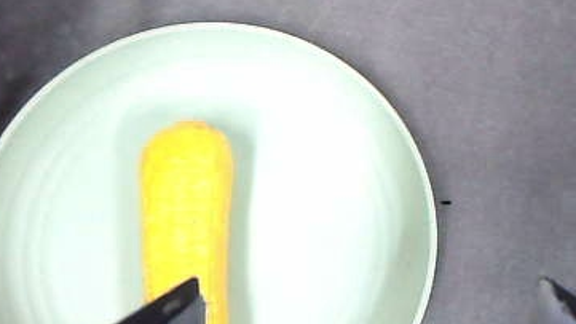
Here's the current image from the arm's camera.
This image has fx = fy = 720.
forward distance from the jaw tips along the gripper's pointing direction to the plate at (332,259) (metres):
0.185
gap fingertips the corn at (187,168) (metres):
0.192
